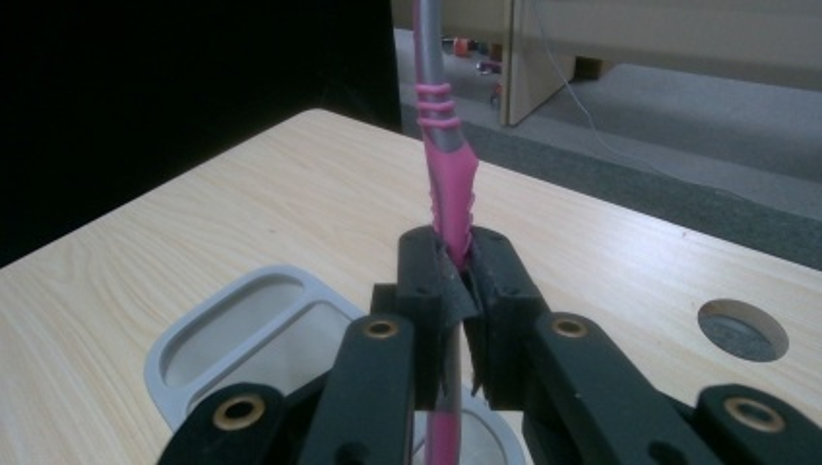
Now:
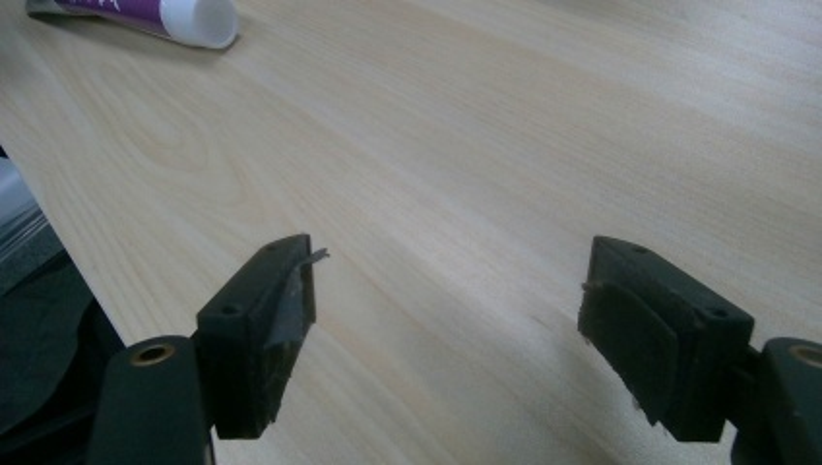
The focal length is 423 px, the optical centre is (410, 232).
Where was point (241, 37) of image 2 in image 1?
out of view
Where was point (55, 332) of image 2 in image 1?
out of view
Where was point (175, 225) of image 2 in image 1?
out of view
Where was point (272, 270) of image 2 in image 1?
on the gripper
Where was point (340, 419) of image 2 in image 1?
out of view
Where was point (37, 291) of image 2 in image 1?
out of view
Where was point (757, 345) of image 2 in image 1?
on the gripper
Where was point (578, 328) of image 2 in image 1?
out of view
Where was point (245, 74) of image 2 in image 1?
out of view
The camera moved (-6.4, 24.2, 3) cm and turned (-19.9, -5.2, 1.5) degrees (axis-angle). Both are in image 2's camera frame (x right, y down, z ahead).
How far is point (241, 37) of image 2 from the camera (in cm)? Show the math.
In image 1: out of view, so can't triangulate
Depth by eye ≈ 22.5 cm
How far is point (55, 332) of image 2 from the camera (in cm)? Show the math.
In image 1: out of view, so can't triangulate
Depth by eye ≈ 34.6 cm
